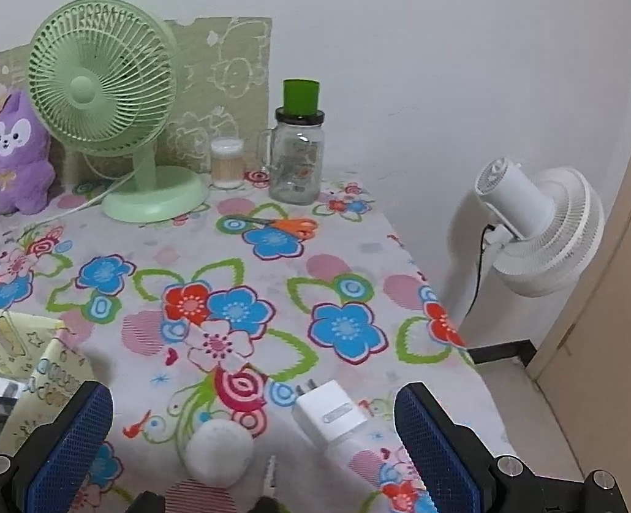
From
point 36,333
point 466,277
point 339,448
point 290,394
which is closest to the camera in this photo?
point 36,333

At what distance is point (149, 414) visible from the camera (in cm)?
26.5

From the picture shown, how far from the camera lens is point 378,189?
2.509ft

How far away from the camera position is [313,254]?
1.556 feet

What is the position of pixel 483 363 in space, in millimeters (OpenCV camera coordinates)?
(653, 390, 1302)

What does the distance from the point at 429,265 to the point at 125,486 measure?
835mm

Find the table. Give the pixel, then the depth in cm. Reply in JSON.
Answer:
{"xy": [378, 230], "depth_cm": 54.5}

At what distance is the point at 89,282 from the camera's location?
38.2 cm

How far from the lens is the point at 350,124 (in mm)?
673

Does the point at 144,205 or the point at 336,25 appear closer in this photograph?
the point at 144,205

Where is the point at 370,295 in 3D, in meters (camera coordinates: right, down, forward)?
(0.062, 0.043, 0.423)

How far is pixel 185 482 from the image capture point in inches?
8.82

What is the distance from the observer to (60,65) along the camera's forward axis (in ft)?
1.065

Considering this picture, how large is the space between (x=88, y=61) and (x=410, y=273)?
1.511 ft

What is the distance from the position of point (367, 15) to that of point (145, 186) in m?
0.476

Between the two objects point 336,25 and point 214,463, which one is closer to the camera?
point 214,463

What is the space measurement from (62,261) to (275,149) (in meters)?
0.341

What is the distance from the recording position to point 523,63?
0.647m
